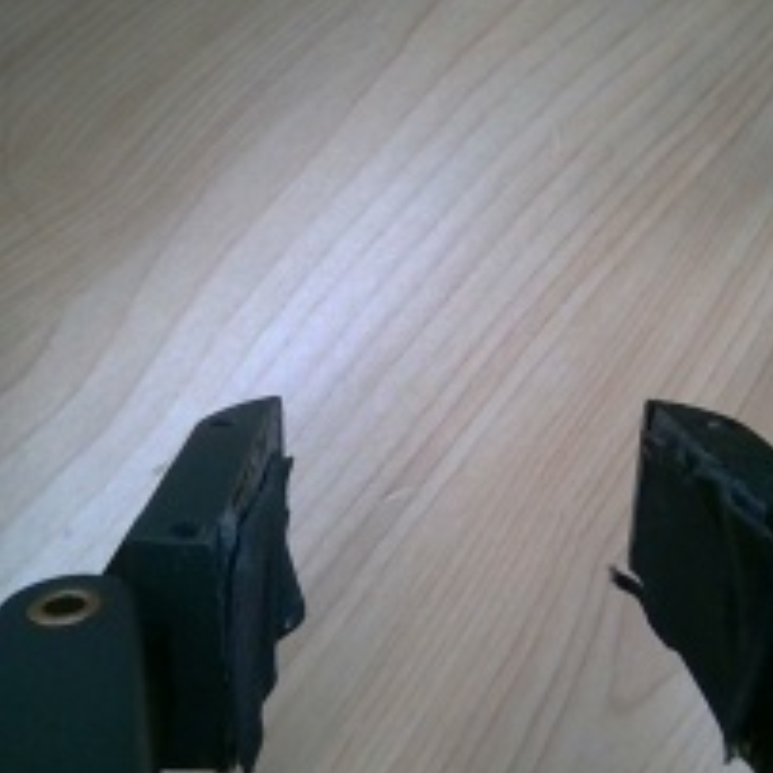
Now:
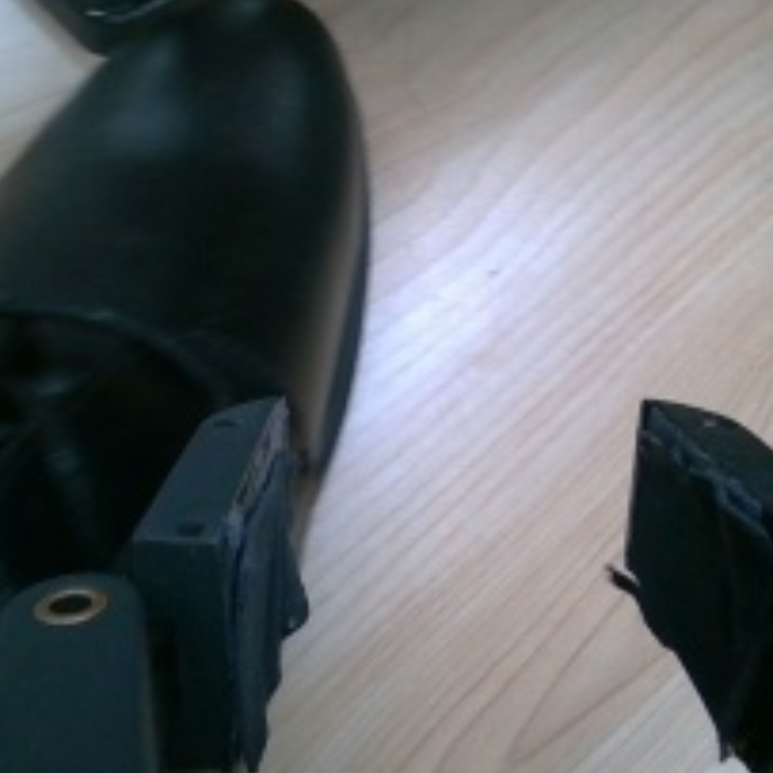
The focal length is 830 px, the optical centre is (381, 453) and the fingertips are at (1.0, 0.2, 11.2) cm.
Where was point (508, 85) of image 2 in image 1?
[168, 157]
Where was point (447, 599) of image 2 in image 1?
out of view
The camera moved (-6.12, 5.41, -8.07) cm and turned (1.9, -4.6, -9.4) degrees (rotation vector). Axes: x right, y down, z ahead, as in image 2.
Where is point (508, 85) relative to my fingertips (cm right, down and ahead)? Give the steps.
In image 1: (168, 157)
Lens distortion: small
Without the rotation = (168, 157) rotated by (-1.9, 4.6, 9.4) degrees = (287, 167)
Shift in x = 287 - 508 = -221 px
Pixels from centre = 287 - 381 = -94 px
Depth = (focal length × move right - pixels from centre × move ahead) / shift = (830 × (-6.12) - (-94) × (-8.07)) / (-221) = (-5079.6 - 758.58) / (-221) = -5838.18 / (-221) = 26.4 cm
Right of the camera = (x - centre x) × depth / focal length = (508 - 381) × 26.4 / 830 = 4.0 cm
Down from the camera = (y - centre y) × depth / focal length = (85 - 453) × 26.4 / 830 = -11.7 cm
Offset = (right, down, depth) - fingertips = (4.0, -11.7, 26.4) - (1.0, 0.2, 11.2) = (3.0, -11.9, 15.2) cm
Between the fingers? no
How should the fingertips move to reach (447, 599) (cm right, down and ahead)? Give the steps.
In image 1: out of view, so can't triangulate
Estimated depth ≈ 20.3 cm
Right of the camera = (x - centre x) × depth / focal length = (447 - 381) × 20.3 / 830 = 1.6 cm
Down from the camera = (y - centre y) × depth / focal length = (599 - 453) × 20.3 / 830 = 3.6 cm
Offset = (right, down, depth) - fingertips = (1.6, 3.6, 20.3) - (1.0, 0.2, 11.2) = (0.6, 3.4, 9.1) cm
Between the fingers? no
